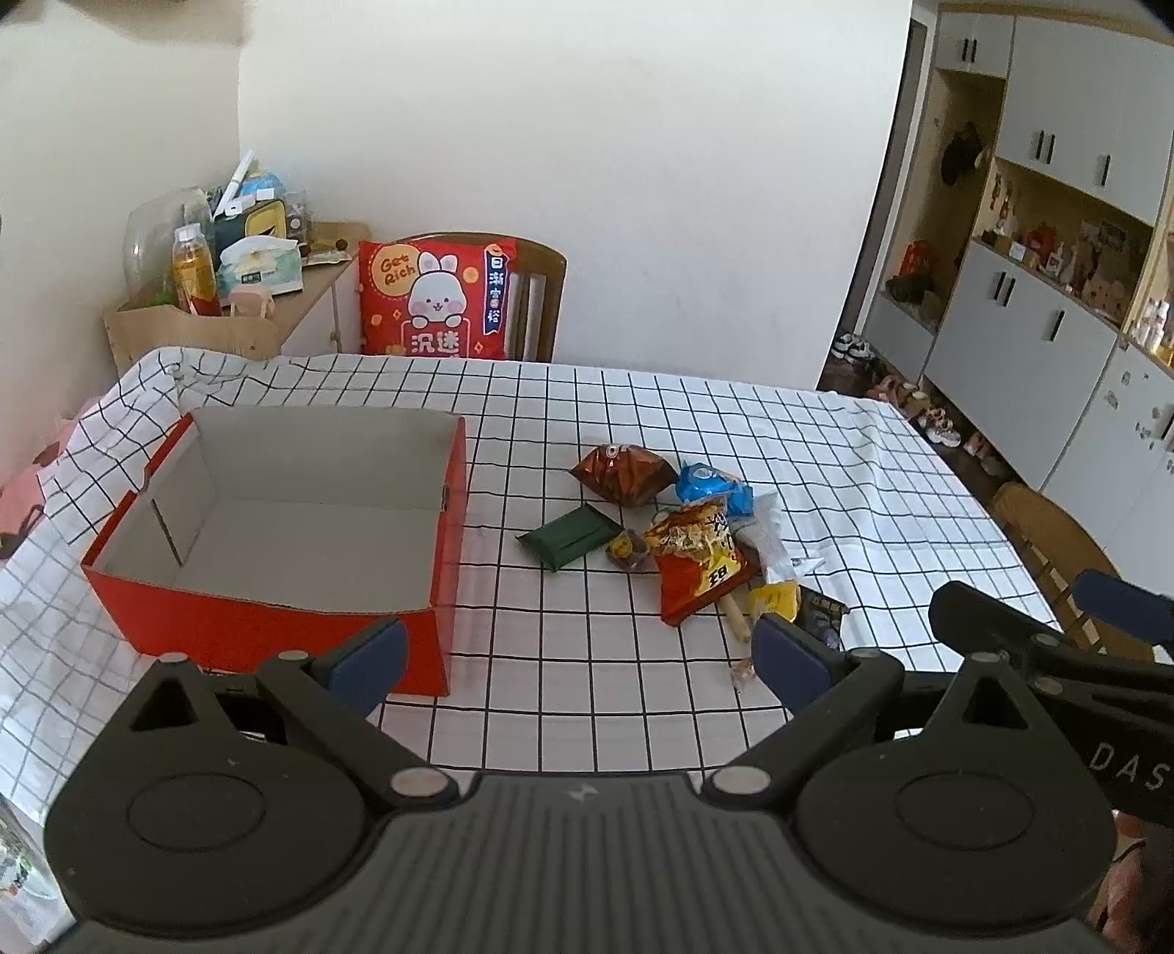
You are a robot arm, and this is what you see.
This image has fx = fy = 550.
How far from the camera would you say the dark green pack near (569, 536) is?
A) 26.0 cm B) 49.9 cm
B)
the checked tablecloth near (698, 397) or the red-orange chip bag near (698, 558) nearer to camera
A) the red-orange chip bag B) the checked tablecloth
A)
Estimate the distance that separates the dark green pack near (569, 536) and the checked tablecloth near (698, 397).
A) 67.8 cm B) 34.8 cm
B)
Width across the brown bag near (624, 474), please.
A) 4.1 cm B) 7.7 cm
B)
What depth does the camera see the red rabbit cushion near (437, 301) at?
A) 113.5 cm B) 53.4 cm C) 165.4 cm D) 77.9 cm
A)
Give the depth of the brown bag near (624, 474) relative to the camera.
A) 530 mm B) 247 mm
A)
